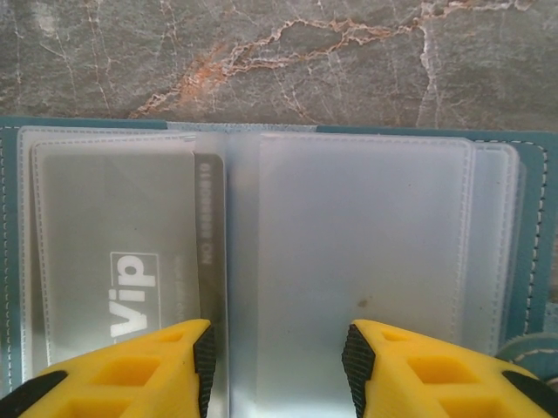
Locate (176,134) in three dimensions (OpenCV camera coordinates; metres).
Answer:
(-0.029, -0.020, 0.093)

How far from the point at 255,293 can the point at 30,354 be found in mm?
79

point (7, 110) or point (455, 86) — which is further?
point (7, 110)

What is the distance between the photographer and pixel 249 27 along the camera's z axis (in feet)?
0.31

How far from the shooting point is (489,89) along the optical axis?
85 mm

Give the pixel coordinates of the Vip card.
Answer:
(114, 262)

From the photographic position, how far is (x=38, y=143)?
104mm

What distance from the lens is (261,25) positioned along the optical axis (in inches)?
3.71

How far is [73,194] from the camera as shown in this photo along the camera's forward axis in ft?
0.33

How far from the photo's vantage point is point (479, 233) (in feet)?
0.27

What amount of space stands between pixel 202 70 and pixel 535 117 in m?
0.09

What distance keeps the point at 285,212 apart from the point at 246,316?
0.03 m

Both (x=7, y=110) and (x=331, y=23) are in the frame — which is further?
(x=7, y=110)

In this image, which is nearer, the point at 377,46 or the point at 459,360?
the point at 459,360

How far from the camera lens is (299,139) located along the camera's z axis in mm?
87

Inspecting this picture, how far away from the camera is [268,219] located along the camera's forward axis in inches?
3.54

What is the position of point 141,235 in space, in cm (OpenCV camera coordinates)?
(-4.0, 0.8, 9.6)
